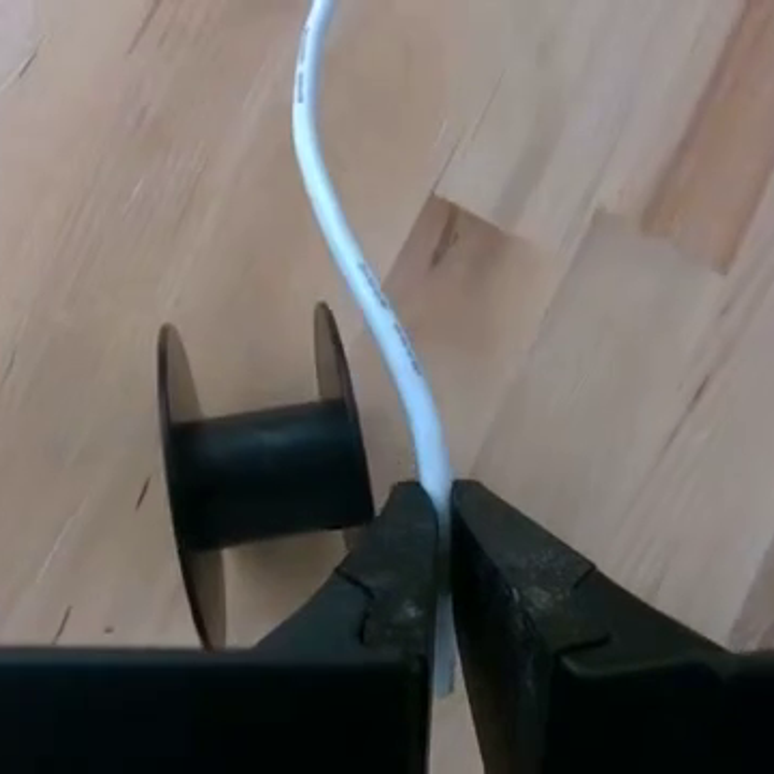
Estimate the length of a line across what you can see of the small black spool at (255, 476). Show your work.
Physical span ≈ 4.1 cm
Edge pixels: (167, 490), (365, 460)
Apparent span = √((365 − 167)² + (490 − 460)²) = 200 px
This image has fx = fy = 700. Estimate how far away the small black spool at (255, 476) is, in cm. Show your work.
Distance from the camera = focal length × physical span / apparent span = 700 × 4.1 / 200 = 14.3 cm
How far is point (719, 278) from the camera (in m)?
0.199
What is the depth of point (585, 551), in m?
0.189
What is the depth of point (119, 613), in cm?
17.2
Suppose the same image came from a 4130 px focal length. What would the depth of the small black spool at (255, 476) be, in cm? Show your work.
Distance from the camera = focal length × physical span / apparent span = 4130 × 4.1 / 200 = 84.7 cm
